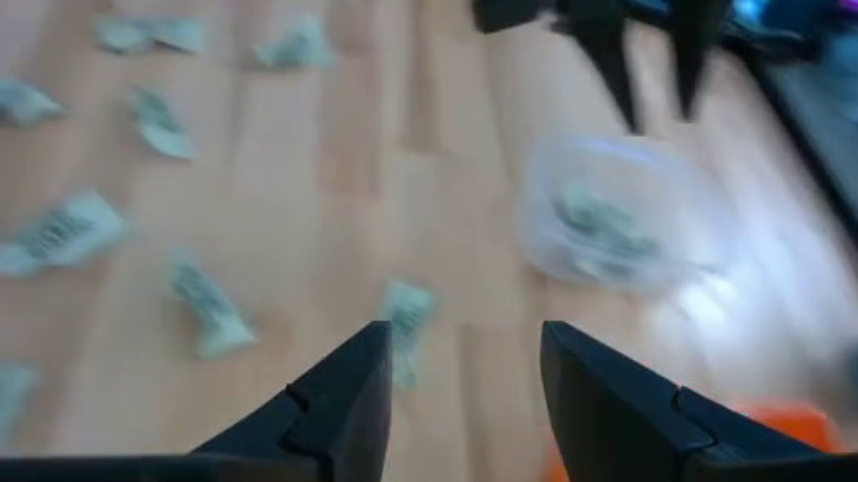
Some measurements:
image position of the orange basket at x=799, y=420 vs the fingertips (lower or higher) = lower
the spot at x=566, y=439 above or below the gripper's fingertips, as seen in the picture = below
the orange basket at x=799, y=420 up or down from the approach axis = down
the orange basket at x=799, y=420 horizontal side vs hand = right
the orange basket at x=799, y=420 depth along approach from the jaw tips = 133 mm
